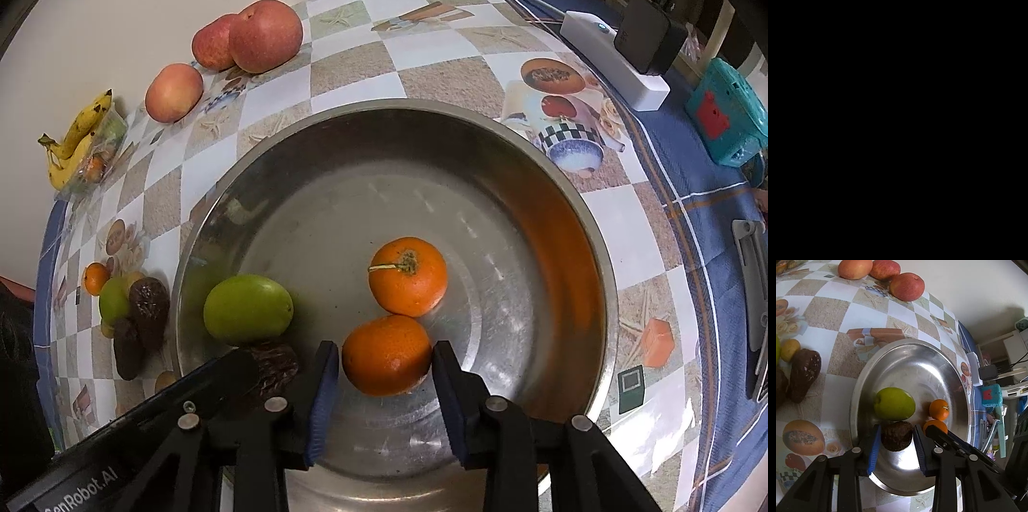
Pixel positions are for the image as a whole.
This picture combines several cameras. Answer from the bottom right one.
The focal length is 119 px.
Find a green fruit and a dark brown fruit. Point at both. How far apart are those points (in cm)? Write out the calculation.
Green fruit: at (894, 404), depth ≈ 12.6 cm
Dark brown fruit: at (896, 436), depth ≈ 11.5 cm
Difference in the image plane ≈ 3.2 cm
Depth difference = 12.6 − 11.5 = 1.1 cm
Distance = √(difference in the image plane² + depth difference²) = √(3.2² + 1.1²) = 3.4 cm
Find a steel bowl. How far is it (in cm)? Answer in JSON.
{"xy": [913, 353], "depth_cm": 17.3}
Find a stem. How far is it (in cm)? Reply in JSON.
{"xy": [945, 407], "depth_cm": 17.4}
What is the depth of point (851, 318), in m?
0.140
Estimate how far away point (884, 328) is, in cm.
16.7
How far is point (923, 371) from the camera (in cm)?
20.4
